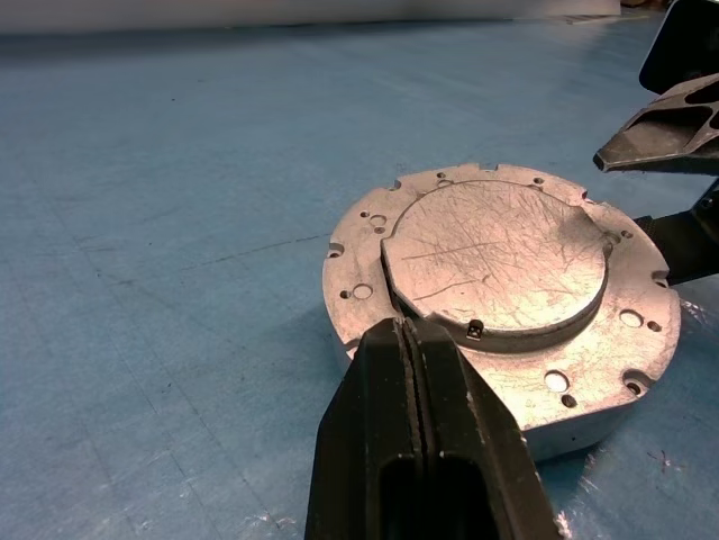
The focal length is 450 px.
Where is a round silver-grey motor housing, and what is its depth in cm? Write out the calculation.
Location: (545, 284)
Endpoints: (345, 215), (661, 374)
Size in the image = √((661 - 345)² + (374 - 215)²) = 354 px
Real size ≈ 9.3 cm
Distance from the camera = focal length × real size / size in the image = 450 × 9.3 / 354 = 11.8 cm
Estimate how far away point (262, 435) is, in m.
0.117
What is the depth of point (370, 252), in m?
0.129
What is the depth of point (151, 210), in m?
0.188
